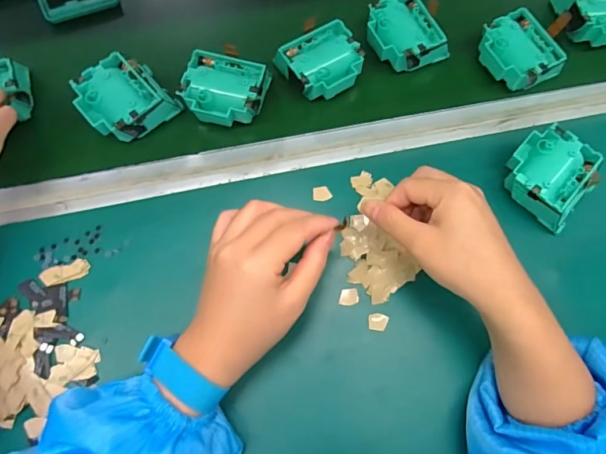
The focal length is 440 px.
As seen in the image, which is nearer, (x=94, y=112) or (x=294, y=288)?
(x=294, y=288)

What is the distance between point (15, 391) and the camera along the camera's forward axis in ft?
1.220

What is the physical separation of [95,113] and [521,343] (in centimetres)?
42.3

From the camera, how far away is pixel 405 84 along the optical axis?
0.470 m

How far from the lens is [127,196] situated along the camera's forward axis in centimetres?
42.5

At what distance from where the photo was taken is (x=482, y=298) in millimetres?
300

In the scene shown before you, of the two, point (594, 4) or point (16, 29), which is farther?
point (16, 29)

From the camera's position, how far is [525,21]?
17.47 inches

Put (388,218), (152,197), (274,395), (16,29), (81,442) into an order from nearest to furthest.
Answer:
(81,442), (388,218), (274,395), (152,197), (16,29)

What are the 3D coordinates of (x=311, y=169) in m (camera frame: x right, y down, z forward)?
(0.009, -0.058, 0.433)

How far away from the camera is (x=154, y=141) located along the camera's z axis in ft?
1.465

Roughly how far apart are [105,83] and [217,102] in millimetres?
109

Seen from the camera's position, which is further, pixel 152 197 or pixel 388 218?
pixel 152 197

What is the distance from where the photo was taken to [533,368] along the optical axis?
30.2 cm

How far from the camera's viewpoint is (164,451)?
288mm

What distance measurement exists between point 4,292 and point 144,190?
0.474ft

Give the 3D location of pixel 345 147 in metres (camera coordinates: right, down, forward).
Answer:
(0.044, -0.082, 0.440)

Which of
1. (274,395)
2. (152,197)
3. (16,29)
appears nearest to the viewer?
(274,395)

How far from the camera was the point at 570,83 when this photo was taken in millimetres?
465

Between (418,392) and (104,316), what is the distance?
0.278 metres

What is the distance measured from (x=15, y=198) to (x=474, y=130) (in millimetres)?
454

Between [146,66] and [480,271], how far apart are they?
39.0cm

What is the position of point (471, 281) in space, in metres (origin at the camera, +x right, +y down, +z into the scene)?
(0.117, 0.036, 0.300)
